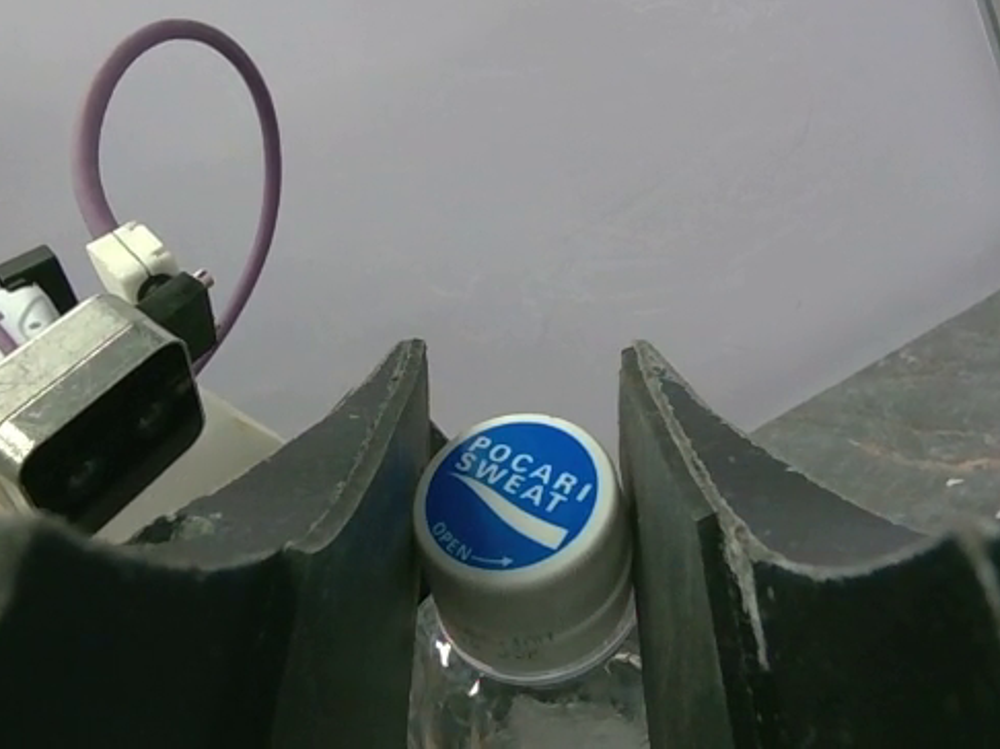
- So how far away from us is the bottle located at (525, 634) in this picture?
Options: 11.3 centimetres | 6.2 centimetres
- 11.3 centimetres
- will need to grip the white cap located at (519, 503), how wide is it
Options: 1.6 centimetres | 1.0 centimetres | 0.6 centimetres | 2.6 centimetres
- 2.6 centimetres
